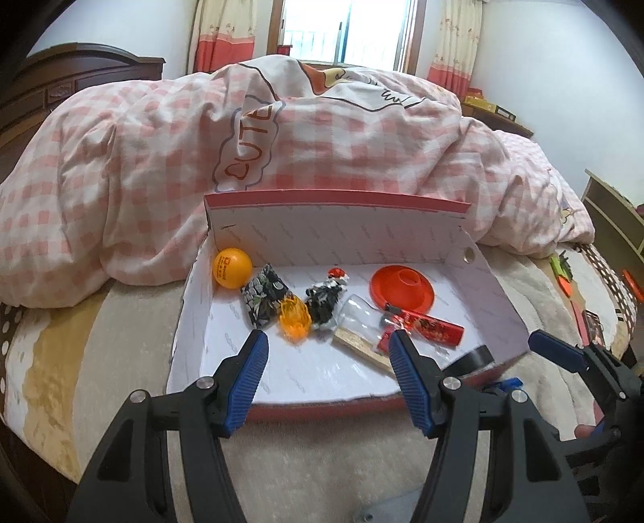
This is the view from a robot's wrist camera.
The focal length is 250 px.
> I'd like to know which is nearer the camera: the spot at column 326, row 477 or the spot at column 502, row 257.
The spot at column 326, row 477.
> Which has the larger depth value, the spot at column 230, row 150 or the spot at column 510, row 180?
The spot at column 510, row 180.
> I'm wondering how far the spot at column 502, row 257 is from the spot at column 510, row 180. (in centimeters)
About 13.4 centimetres.
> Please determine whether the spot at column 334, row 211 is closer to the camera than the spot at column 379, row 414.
No.
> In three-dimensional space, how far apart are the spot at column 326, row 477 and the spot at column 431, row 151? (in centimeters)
About 32.2 centimetres.
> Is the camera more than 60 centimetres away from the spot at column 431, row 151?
No.
